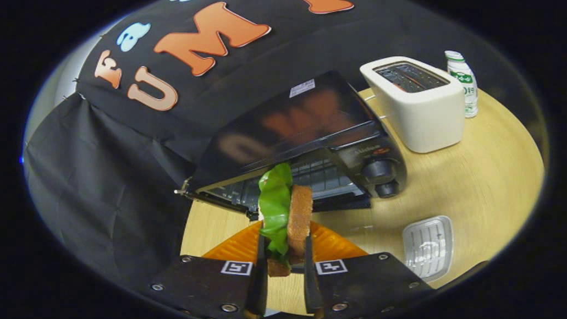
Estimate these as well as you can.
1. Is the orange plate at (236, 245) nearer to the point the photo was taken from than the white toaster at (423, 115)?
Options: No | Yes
Yes
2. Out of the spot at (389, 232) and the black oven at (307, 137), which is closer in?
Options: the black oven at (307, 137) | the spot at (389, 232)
the black oven at (307, 137)
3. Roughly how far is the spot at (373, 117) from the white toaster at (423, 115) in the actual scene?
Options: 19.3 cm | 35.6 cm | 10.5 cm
10.5 cm
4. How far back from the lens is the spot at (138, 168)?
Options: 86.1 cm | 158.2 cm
86.1 cm
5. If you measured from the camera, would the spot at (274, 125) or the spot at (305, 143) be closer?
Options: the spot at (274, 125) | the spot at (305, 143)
the spot at (305, 143)
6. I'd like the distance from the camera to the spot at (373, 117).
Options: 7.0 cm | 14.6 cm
14.6 cm
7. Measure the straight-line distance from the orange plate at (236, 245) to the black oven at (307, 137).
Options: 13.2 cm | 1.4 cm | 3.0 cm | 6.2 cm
13.2 cm
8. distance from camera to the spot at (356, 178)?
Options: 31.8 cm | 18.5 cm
18.5 cm
